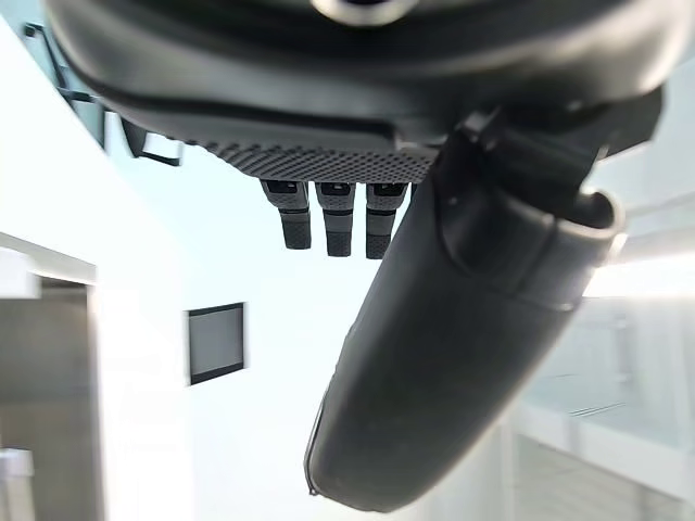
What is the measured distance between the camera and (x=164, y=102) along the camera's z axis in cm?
4.9

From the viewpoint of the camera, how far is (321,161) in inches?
2.73

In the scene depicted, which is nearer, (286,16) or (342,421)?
(286,16)

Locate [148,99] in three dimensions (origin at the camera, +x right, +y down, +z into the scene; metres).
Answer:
(-0.032, -0.026, 0.049)

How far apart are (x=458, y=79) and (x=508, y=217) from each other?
21 mm

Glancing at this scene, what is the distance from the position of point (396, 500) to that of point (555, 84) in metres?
0.09

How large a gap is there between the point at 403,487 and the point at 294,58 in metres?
0.09

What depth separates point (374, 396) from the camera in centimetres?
6.7

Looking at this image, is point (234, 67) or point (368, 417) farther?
point (368, 417)

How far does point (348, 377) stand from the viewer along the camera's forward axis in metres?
0.07

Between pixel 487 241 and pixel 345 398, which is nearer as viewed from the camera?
pixel 487 241

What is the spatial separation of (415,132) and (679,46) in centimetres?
3.6

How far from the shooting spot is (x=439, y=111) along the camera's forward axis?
4.9 cm

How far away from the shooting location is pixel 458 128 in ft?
0.17

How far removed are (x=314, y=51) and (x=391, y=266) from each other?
0.04 m

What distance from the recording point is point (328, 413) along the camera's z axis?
0.08 meters

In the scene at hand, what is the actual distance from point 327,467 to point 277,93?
0.270 ft

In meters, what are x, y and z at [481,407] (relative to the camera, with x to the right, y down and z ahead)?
(0.023, 0.026, 0.062)

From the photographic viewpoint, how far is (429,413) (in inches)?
2.55

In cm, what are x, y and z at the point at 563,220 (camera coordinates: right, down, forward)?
(3.0, -0.8, 4.8)

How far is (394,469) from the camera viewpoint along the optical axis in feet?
0.24
